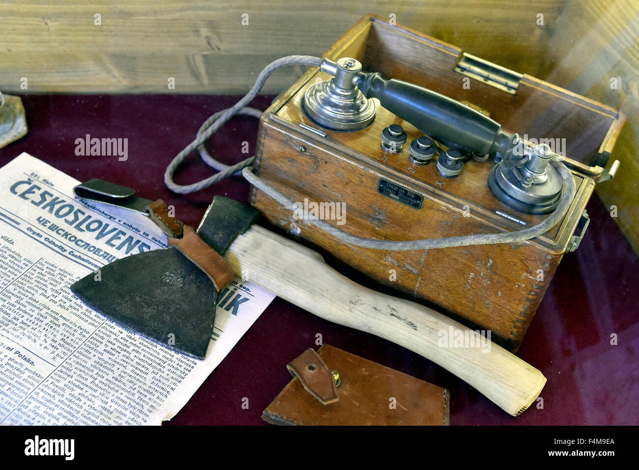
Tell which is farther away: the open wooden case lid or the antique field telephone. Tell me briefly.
The open wooden case lid, I'd say.
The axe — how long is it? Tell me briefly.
14.4 inches.
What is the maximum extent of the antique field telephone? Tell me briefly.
around 11.6 inches
